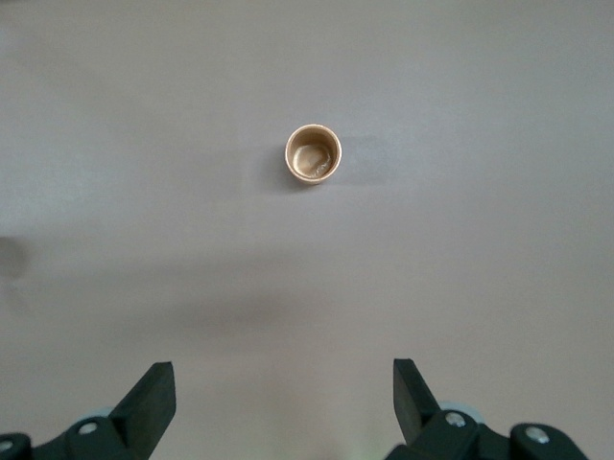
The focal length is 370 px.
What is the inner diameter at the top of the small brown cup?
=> Approx. 7.2 cm.
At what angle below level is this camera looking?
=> Approx. 85 degrees.
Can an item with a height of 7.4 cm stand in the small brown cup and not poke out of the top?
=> Yep.
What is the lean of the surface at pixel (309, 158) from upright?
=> Approx. 83 degrees.
